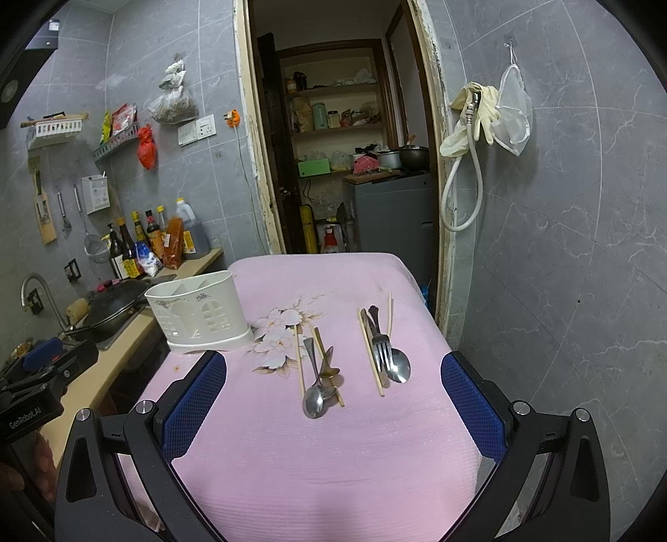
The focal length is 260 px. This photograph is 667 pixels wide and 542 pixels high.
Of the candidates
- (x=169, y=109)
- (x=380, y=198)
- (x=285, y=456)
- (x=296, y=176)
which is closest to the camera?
(x=285, y=456)

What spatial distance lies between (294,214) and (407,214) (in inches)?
30.37

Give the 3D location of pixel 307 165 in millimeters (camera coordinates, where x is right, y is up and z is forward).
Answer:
(-186, 902, 1911)

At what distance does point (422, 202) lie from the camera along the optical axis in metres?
1.287

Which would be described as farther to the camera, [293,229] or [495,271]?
[293,229]

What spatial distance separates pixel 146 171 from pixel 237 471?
1.157 metres

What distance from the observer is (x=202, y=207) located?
92.1 centimetres

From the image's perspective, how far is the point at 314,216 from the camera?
6.833ft

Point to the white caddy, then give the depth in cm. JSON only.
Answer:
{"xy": [200, 312], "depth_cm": 38.4}

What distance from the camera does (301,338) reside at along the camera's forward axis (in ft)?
1.413

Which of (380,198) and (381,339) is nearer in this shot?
(381,339)

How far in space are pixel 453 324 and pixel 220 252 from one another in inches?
44.61

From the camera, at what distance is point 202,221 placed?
0.947m

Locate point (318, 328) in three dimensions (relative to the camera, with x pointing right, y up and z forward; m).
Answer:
(-0.023, -0.088, 0.447)

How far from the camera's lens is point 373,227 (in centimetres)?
133.1

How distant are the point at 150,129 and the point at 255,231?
0.675 metres

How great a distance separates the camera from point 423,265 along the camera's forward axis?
1.450 metres

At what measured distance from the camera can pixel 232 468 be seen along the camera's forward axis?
21.5cm
